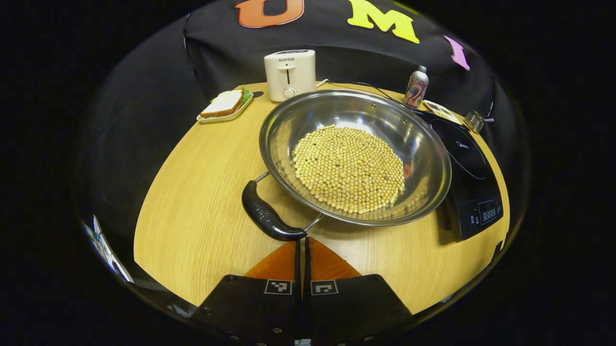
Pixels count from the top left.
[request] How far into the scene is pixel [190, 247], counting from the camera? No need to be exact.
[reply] Around 0.15 m.
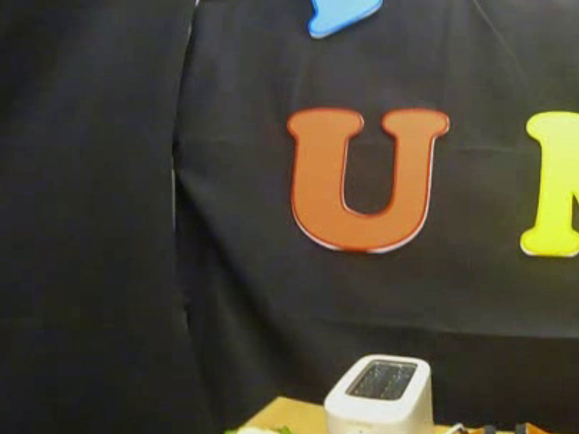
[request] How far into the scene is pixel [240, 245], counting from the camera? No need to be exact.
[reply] Around 0.95 m.
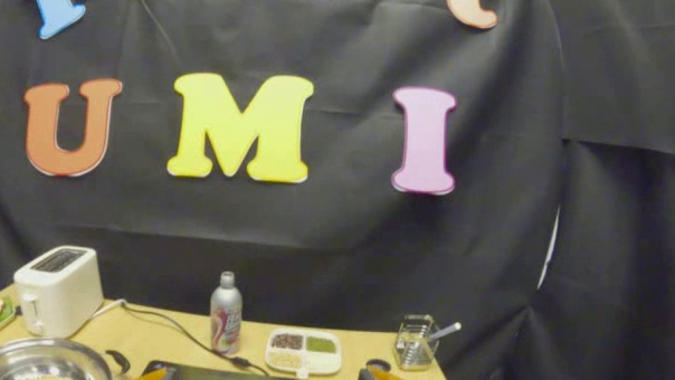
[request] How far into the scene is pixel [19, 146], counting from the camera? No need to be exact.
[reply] Around 0.77 m.
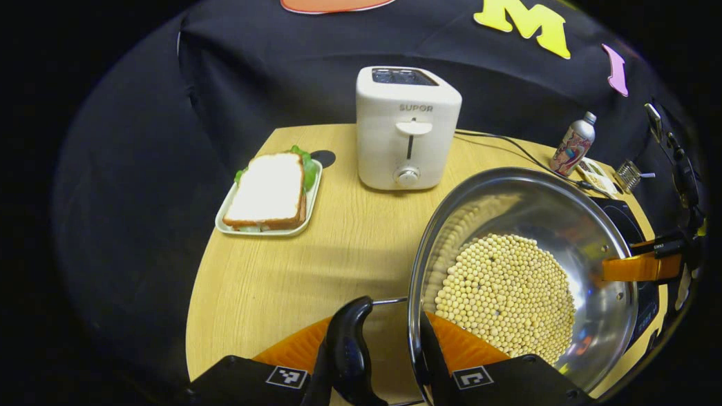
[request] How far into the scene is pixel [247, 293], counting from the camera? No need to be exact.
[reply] Around 0.20 m.
